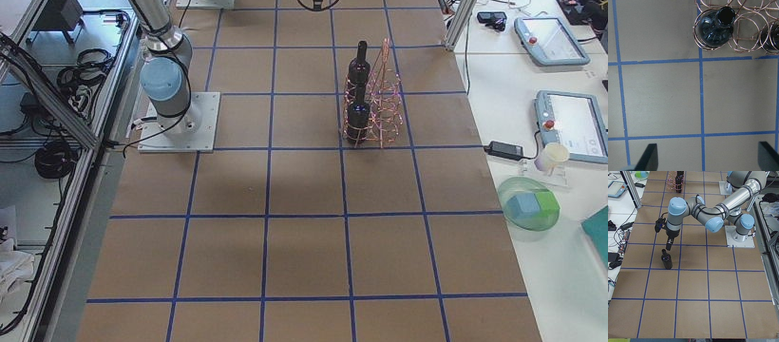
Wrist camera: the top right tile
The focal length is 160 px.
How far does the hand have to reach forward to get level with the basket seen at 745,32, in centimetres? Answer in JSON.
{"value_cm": 33.9}
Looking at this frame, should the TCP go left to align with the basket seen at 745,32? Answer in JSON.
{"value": false}
